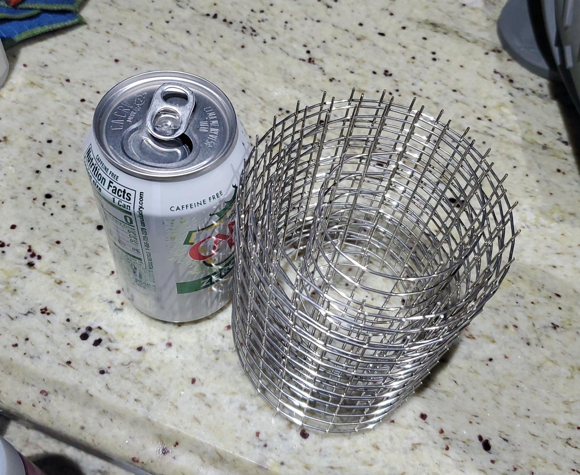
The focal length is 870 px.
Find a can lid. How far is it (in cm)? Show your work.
Location: (164, 124)
Opposite edges: (93, 126), (236, 123)
Size in pixels = √((236 − 93)² + (126 − 123)²) = 143 px
True size ≈ 5.6 cm
Depth = focal length × true size / size in pixels = 870 × 5.6 / 143 = 34.1 cm
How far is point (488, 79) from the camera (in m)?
0.499
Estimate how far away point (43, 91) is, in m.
0.470
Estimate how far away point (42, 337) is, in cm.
39.9
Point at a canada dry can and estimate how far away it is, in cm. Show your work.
Location: (168, 190)
Opposite edges: (158, 71), (180, 320)
Size in pixels = √((180 − 158)² + (320 − 71)²) = 250 px
True size ≈ 9.8 cm
Depth = focal length × true size / size in pixels = 870 × 9.8 / 250 = 34.1 cm
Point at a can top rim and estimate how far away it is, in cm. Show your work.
Location: (152, 84)
Opposite edges: (92, 125), (236, 120)
Size in pixels = √((236 − 92)² + (125 − 120)²) = 144 px
True size ≈ 5.6 cm
Depth = focal length × true size / size in pixels = 870 × 5.6 / 144 = 33.8 cm
